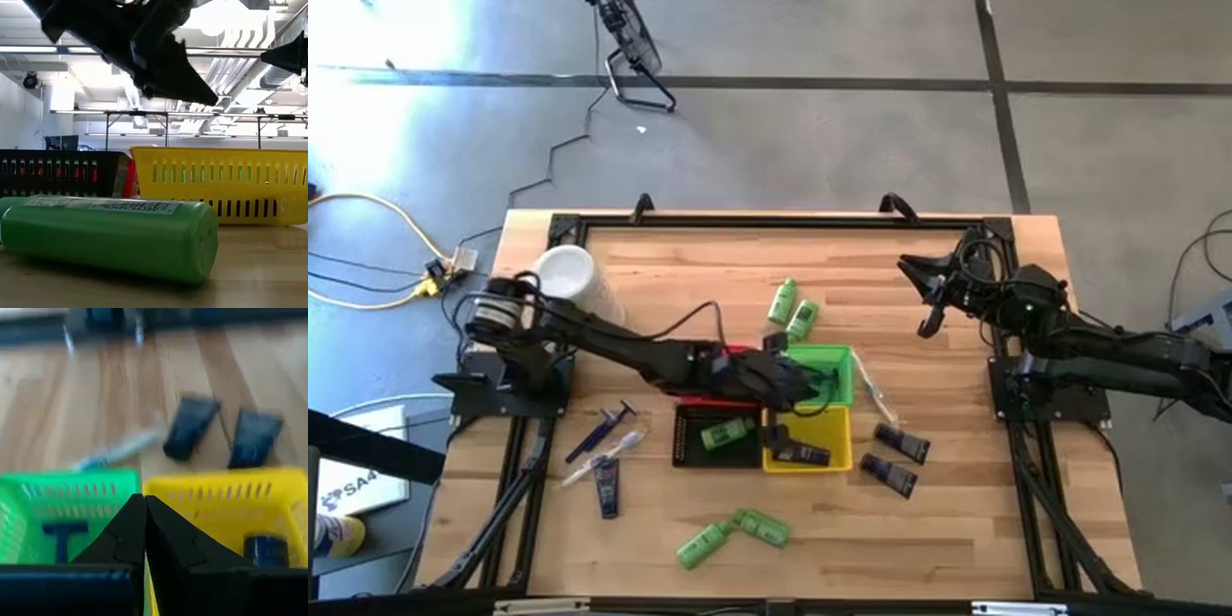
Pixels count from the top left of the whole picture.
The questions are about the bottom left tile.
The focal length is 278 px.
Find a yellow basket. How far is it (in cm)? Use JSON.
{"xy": [287, 509], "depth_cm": 19.9}
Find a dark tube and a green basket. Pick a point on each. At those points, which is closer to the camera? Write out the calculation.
Dark tube: at (264, 549), depth ≈ 18.9 cm
Green basket: at (14, 521), depth ≈ 22.4 cm
Comparison: 18.9 < 22.4
Closer to the camera: dark tube
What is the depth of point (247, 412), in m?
0.308
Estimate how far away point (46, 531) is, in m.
0.233
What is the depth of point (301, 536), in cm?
18.6
